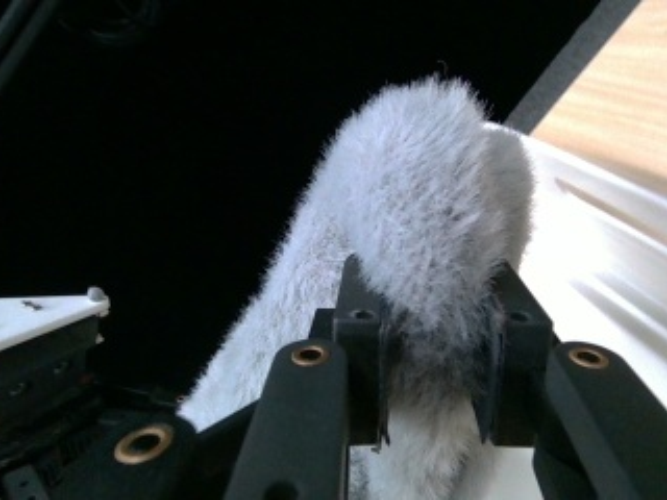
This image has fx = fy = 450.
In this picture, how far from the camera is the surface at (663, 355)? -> 0.198 m.
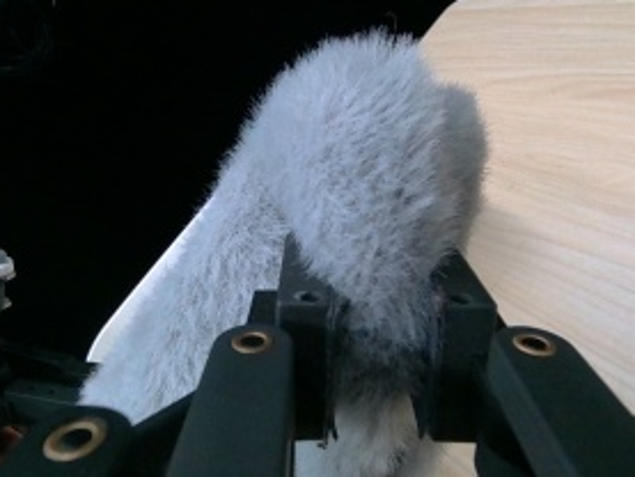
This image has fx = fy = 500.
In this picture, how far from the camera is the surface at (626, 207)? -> 0.305 m.
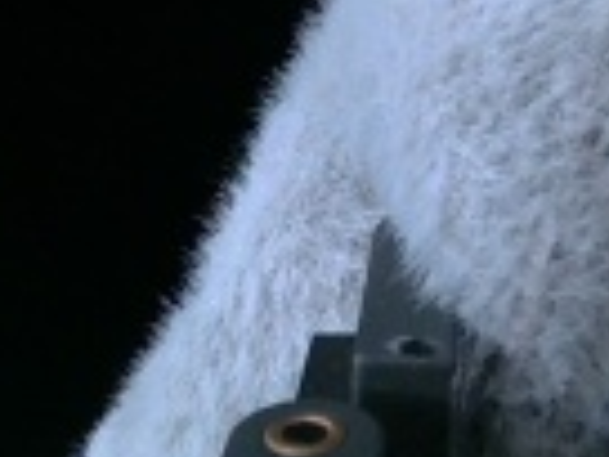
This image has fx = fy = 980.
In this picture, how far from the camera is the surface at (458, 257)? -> 0.086 m.
